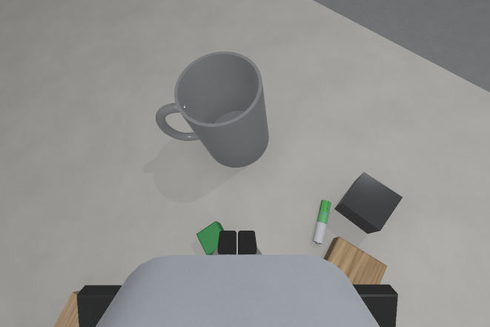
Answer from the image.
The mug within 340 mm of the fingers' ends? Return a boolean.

true

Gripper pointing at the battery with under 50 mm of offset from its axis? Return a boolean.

false

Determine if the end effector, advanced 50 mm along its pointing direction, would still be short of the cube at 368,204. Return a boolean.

true

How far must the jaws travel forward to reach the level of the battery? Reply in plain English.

Around 125 mm forward.

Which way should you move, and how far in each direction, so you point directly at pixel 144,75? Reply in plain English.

145 mm left and 124 mm up, then it's aligned.

